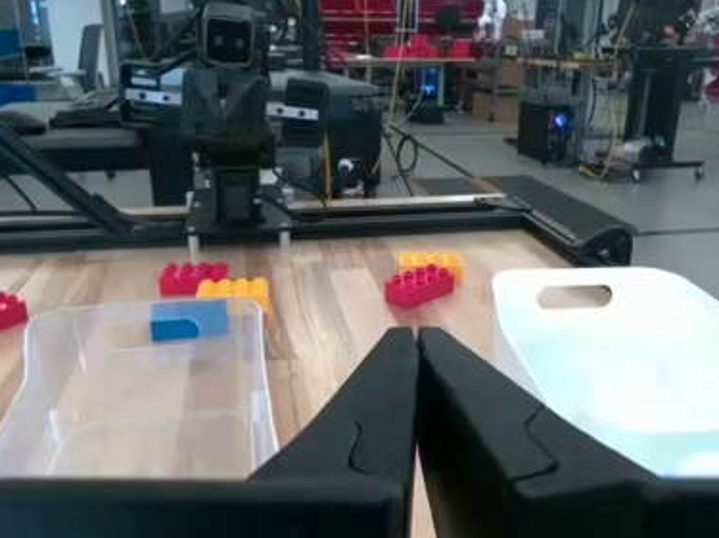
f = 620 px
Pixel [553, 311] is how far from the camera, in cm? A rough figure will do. Roughly 45 centimetres.
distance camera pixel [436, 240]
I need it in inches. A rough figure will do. 30 inches.
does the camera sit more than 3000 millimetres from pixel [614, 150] yes
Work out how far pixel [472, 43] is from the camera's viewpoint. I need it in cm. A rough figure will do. Around 511 centimetres.
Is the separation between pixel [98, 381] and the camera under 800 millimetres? yes
